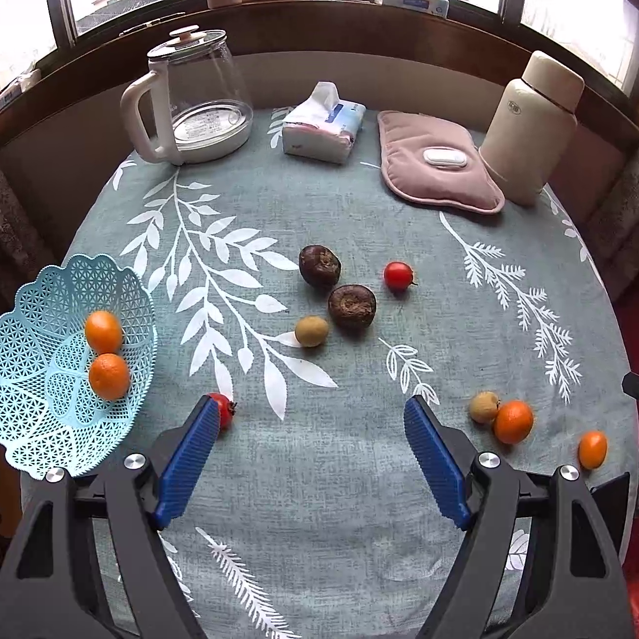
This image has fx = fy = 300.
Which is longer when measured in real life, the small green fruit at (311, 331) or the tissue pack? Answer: the tissue pack
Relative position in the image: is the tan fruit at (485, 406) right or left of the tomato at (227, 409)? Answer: right
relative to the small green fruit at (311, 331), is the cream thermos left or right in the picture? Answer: right
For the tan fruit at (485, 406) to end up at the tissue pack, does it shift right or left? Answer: left
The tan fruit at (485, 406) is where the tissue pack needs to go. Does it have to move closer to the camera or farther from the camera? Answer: closer
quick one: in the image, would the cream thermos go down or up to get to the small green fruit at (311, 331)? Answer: down
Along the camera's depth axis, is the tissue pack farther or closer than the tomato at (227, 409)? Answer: farther
